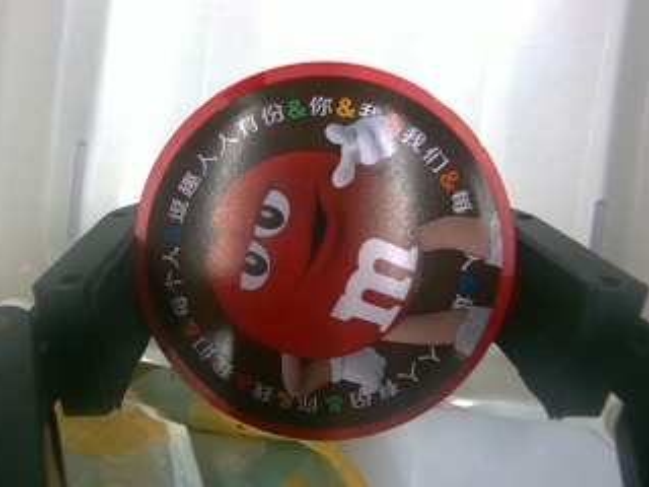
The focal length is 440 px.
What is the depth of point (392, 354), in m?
0.080
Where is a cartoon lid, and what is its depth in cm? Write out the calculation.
Pixel: (323, 232)
Edges: (136, 250), (512, 250)
Span in pixels = 512 - 136 = 376 px
Real span: about 6.7 cm
Distance from the camera = focal length * real span / span in pixels = 440 * 6.7 / 376 = 7.8 cm
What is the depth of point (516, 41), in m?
0.145
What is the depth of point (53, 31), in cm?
14.7
